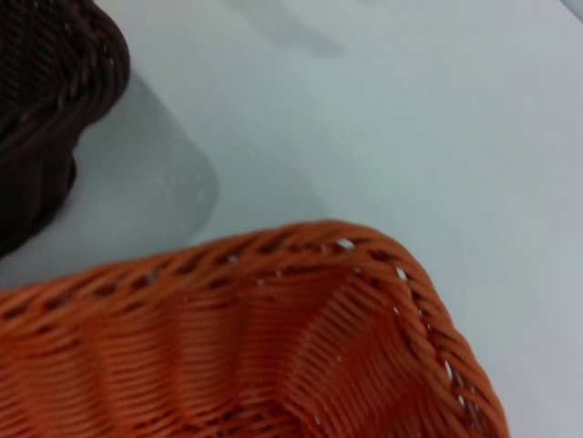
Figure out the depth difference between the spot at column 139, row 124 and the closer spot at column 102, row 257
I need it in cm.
The spot at column 139, row 124 is farther by 3.9 cm.

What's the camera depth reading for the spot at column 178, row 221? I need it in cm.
The camera is 27.3 cm from the spot at column 178, row 221.

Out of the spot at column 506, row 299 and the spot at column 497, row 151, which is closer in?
the spot at column 506, row 299

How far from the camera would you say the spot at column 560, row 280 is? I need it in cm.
30.4 cm, roughly.

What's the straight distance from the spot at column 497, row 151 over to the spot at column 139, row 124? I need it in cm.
About 21.1 cm.

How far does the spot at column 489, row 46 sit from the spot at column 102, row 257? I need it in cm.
It comes to 28.9 cm.

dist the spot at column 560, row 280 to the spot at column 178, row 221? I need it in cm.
I get 20.8 cm.

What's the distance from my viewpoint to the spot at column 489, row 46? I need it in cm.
38.1 cm or so.

